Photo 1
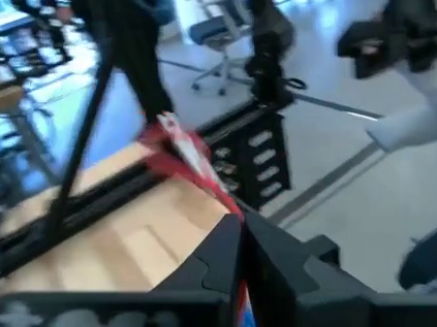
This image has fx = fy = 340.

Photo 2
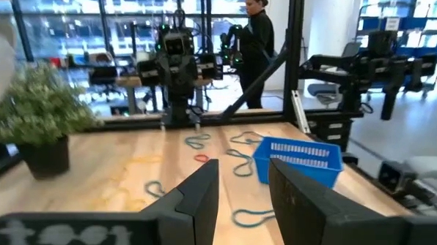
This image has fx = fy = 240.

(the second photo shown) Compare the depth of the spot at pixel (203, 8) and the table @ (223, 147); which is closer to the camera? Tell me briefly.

The table @ (223, 147) is the nearer one.

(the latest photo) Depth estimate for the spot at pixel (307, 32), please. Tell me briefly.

Roughly 375cm from the viewpoint.

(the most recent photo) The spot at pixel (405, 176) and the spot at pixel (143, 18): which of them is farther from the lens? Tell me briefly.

It's the spot at pixel (143, 18).

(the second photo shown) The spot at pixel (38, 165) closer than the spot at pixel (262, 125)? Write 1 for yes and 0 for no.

1

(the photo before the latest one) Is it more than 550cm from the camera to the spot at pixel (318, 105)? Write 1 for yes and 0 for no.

0

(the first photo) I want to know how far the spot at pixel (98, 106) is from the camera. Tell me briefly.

Around 46cm.

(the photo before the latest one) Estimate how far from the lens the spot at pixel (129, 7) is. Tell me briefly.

It's 46cm away.

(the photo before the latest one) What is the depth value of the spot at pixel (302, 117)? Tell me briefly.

Close to 235cm.

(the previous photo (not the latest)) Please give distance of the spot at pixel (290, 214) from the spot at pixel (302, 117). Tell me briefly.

Approximately 97cm.

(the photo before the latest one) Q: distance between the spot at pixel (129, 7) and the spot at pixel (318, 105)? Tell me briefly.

Approximately 215cm.

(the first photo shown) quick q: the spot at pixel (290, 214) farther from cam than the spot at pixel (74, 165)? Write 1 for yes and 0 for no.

1

